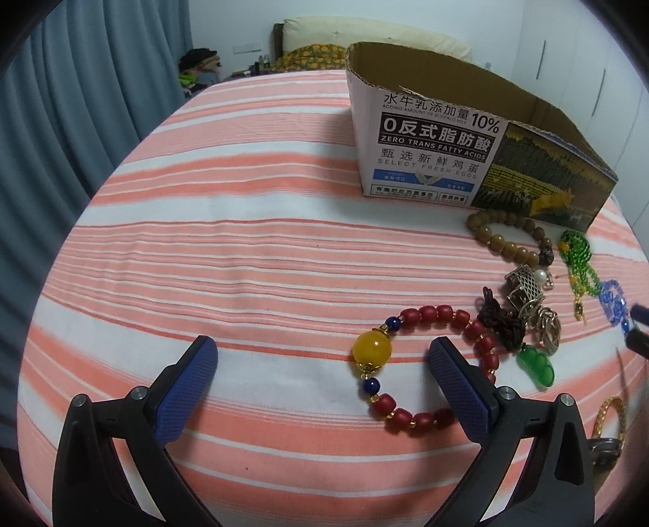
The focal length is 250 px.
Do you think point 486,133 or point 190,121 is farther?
point 190,121

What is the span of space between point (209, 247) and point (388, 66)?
10.93 inches

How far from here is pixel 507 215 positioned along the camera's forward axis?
0.518 feet

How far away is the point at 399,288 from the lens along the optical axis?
129 mm

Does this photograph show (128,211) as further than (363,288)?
Yes

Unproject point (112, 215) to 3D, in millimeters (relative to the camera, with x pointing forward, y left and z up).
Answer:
(170, 197, 50)

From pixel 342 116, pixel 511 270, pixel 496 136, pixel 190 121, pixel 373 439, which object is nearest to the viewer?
pixel 373 439

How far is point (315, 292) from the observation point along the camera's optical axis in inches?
5.04

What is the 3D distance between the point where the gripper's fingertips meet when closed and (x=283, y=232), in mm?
65

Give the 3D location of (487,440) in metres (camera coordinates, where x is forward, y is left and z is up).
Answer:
(0.046, -0.046, -0.048)

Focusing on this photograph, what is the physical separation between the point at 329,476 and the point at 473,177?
19.4 centimetres

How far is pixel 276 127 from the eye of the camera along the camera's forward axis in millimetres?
241

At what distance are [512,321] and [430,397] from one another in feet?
0.202

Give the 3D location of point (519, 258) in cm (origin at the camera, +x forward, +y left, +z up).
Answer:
(13.6, -13.9, 0.7)

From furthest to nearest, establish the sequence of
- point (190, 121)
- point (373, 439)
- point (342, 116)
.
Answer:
point (190, 121) > point (342, 116) > point (373, 439)

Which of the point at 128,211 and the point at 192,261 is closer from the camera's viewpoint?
the point at 192,261

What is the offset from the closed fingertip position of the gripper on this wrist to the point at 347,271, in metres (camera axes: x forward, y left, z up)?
(0.005, -0.014, 0.033)

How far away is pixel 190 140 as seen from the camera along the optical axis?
0.239m

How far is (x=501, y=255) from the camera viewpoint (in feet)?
0.469

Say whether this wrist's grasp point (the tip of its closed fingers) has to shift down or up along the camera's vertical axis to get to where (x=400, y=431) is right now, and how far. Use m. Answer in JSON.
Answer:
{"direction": "down", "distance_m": 0.036}

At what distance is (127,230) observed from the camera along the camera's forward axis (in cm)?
15.7

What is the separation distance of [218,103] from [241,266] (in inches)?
13.85

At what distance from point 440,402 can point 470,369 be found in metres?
0.030

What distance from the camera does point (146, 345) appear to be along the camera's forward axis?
107 mm

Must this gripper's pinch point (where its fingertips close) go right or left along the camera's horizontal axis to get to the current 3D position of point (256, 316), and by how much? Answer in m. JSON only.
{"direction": "left", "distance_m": 0.032}

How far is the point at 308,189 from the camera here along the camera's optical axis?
174 millimetres

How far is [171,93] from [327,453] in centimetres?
190.0
